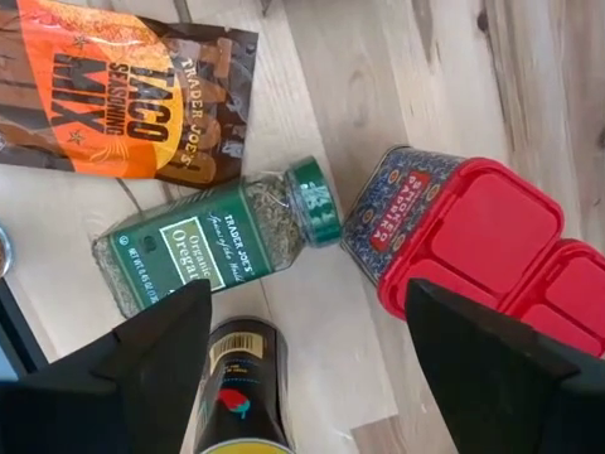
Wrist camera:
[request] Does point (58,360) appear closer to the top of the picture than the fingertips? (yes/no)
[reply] no
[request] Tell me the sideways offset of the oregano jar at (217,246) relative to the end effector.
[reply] left: 3.7 cm
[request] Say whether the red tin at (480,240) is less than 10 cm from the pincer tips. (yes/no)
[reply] yes
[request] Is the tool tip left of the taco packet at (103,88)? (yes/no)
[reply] no
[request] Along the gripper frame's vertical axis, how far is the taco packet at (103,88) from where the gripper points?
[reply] up: 4.9 cm
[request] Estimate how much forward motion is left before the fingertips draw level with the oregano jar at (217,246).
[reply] 6.9 cm
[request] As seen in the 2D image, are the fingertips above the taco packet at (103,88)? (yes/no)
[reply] no
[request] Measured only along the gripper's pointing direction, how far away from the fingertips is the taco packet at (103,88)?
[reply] 10.1 cm
